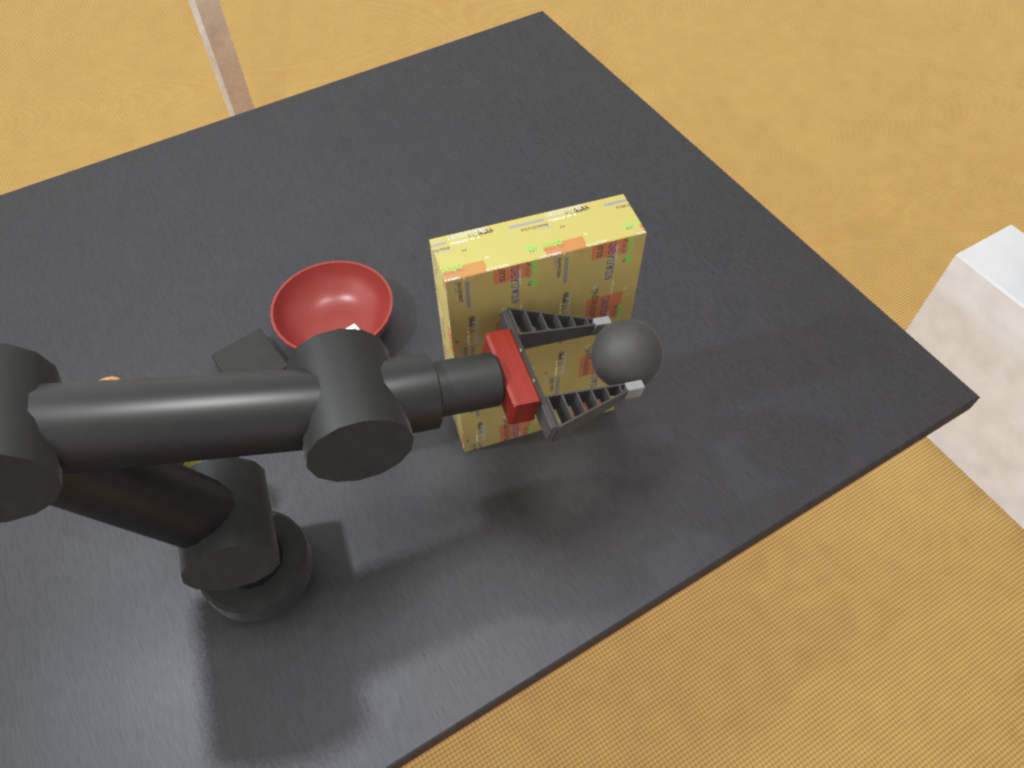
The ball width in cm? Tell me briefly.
The ball is approximately 6.4 cm in width.
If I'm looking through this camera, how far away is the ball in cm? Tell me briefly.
Measured from the camera, the ball is 69.0 cm away.
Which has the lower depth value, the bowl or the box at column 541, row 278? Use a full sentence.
Of the bowl and the box at column 541, row 278, the lower depth value goes to the box.
